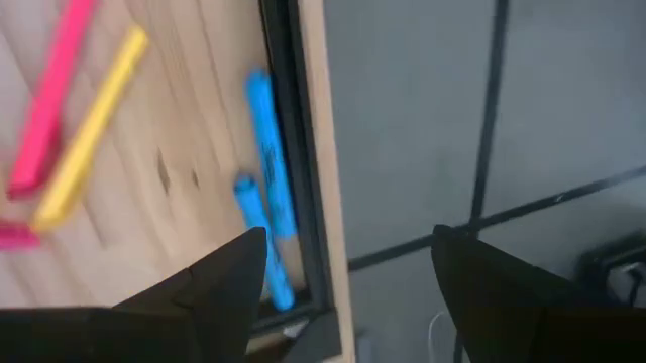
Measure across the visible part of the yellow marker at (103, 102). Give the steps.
Actual size ≈ 13.9 cm
Edge pixels: (45, 230), (138, 27)
Size in pixels = √((138 - 45)² + (230 - 27)²) = 223 px
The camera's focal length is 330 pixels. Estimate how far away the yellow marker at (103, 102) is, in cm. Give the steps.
Distance from the camera = focal length · actual size / size in pixels = 330 · 13.9 / 223 = 20.6 cm
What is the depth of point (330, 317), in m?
0.295
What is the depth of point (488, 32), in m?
1.192
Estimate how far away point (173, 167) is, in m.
0.220
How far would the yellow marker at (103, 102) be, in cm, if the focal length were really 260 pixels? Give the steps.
Distance from the camera = focal length · actual size / size in pixels = 260 · 13.9 / 223 = 16.2 cm
